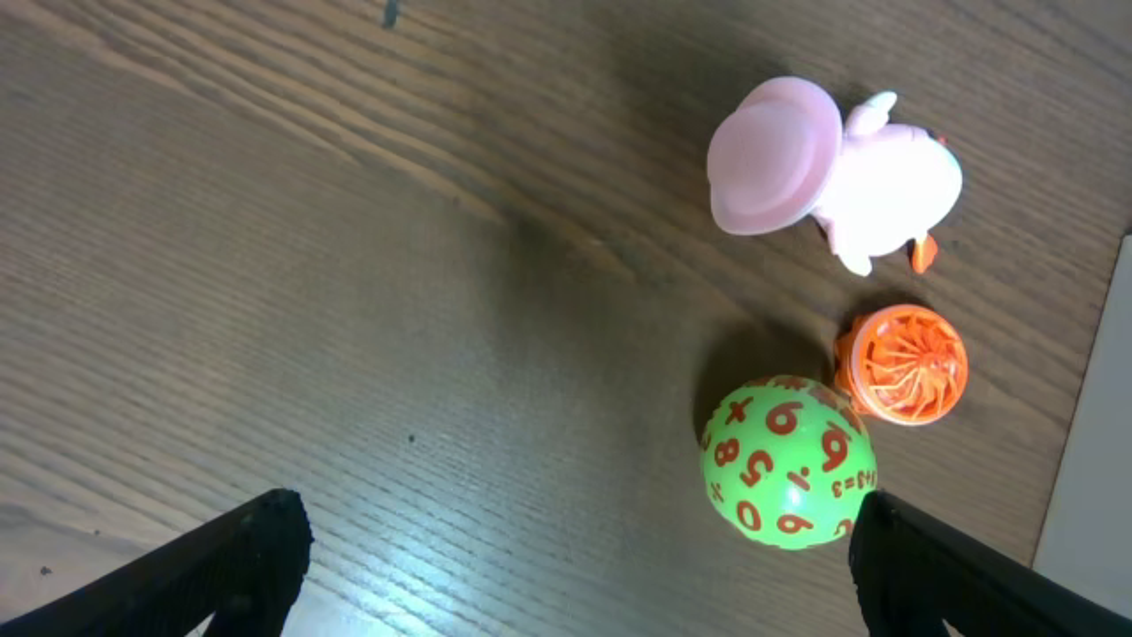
Measured from the camera, the farther of the green ball and the small orange ridged toy is the small orange ridged toy.
For the green ball, the width is 62 mm.
The small orange ridged toy at pixel (902, 361) and the green ball at pixel (787, 464) sit about 87 mm from each other.
